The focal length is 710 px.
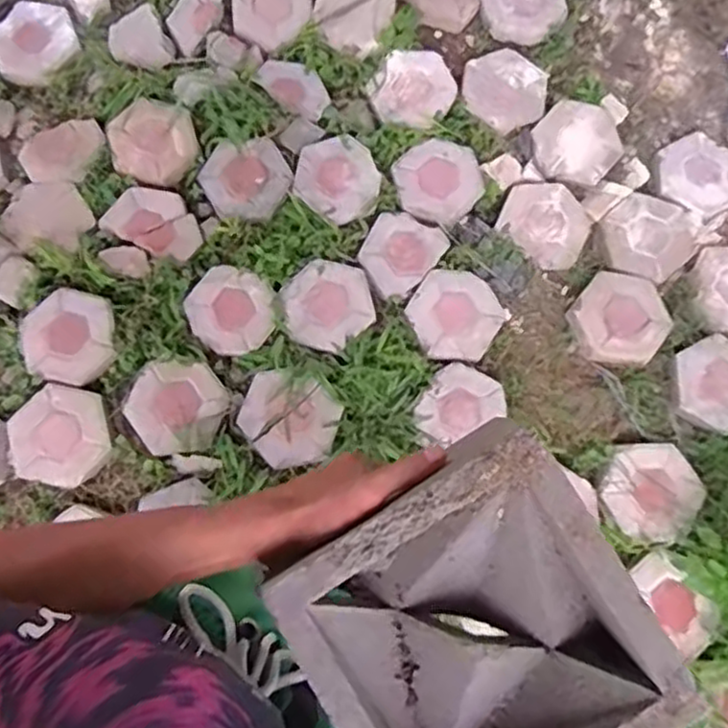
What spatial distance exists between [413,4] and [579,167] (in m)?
0.56

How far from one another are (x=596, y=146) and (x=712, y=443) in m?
0.71

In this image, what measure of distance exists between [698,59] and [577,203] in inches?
21.19

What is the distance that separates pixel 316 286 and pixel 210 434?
0.40 m

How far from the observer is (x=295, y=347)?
153.3 centimetres

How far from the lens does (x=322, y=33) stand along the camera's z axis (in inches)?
64.84

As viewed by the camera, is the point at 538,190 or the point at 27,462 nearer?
the point at 27,462

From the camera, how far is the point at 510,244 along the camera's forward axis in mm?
1634

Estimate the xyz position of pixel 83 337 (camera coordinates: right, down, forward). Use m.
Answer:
(-0.597, -0.059, 1.472)

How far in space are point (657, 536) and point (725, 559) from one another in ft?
0.52

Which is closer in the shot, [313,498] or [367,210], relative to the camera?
[313,498]

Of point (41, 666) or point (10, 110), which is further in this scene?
point (10, 110)

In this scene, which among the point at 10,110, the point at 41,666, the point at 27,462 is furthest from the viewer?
the point at 10,110

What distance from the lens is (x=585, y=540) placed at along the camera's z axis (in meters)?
0.45

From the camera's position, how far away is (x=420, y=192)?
1.62 metres

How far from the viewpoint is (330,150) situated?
1.62m

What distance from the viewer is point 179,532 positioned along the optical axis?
45.5cm

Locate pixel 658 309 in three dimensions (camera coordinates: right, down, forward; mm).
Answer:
(642, -125, 1576)

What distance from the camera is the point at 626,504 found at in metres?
1.52

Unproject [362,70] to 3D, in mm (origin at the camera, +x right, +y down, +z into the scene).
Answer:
(-6, -704, 1636)

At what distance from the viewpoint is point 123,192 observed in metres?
1.56

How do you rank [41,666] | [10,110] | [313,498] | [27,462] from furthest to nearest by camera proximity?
[10,110]
[27,462]
[313,498]
[41,666]

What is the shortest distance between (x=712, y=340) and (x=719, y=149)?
0.49m
